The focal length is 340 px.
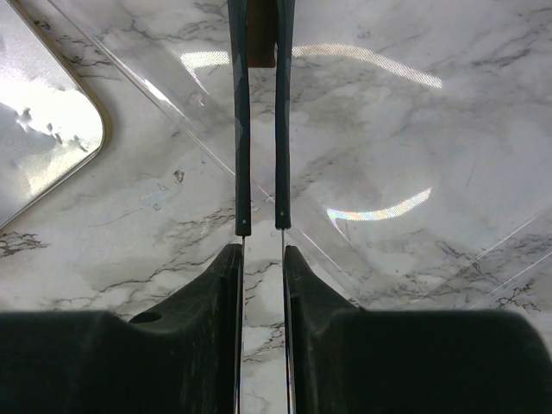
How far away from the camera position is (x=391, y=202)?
21.0cm

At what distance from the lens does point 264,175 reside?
20.4cm

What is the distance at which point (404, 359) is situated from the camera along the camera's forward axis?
0.101 feet

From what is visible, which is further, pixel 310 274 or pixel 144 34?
pixel 144 34

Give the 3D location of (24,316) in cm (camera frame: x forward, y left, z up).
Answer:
(3.4, 2.6, -1.1)

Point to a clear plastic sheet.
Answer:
[388, 129]

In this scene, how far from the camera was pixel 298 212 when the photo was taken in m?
0.212

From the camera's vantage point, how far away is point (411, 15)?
174 millimetres

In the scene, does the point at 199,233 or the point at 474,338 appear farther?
the point at 199,233

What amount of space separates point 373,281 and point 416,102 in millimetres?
117

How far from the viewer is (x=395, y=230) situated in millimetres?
217

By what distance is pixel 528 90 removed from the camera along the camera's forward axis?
187 millimetres

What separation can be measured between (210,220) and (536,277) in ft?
0.734

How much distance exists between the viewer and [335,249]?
0.221 meters

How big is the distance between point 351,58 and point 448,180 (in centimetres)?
9.4

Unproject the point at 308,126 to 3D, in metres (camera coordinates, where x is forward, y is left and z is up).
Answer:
(0.194, -0.017, 0.048)

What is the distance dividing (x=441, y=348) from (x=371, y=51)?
0.182 metres

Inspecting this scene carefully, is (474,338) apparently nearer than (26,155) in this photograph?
Yes
